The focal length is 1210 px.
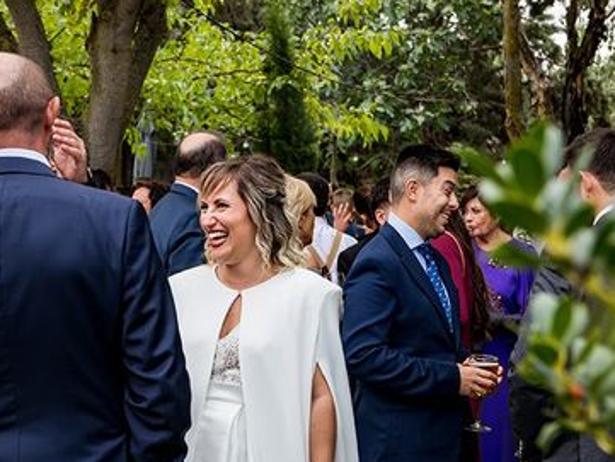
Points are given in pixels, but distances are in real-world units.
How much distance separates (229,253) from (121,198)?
4.38 feet

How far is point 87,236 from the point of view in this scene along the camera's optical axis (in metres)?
3.27

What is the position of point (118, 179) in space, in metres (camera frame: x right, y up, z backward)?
(-1.53, 0.41, -9.68)

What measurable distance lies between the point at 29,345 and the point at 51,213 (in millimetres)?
364

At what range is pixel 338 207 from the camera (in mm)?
11687

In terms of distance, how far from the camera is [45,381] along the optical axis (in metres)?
3.21

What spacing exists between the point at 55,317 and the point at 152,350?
301mm

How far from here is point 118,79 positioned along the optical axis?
9205 mm

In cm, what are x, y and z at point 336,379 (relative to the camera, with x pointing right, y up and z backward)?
(11, -58, -470)

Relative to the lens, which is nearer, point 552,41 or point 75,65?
point 75,65

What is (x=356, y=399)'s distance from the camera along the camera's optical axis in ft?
17.3

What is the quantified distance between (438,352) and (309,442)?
2.50ft

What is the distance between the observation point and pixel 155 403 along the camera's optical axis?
3.34 m

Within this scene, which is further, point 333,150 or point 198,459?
point 333,150

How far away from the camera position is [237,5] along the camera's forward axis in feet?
108

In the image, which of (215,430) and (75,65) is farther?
(75,65)

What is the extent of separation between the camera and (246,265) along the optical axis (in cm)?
473

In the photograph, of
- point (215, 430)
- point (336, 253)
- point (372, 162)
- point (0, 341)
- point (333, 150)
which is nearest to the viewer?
point (0, 341)

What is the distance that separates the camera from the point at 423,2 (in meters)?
24.2

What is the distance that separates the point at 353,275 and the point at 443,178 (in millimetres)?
576

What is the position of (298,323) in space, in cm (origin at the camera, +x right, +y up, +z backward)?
(-3, -35, -459)

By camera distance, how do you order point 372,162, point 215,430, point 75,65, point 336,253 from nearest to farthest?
point 215,430, point 336,253, point 75,65, point 372,162

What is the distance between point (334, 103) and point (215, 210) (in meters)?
17.1
